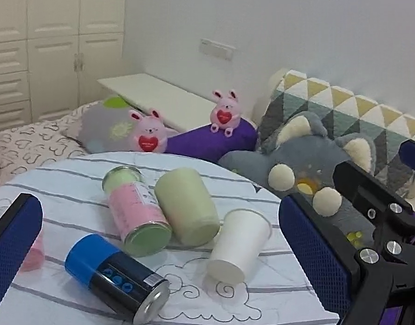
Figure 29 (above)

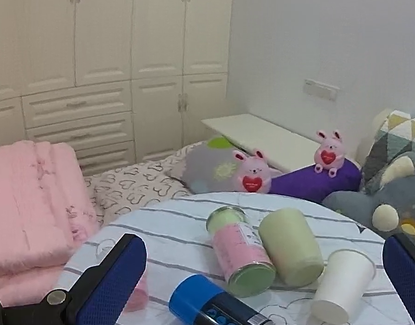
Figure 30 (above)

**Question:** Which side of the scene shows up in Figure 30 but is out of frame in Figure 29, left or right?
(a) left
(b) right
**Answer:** a

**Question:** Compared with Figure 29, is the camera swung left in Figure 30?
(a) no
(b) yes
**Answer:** b

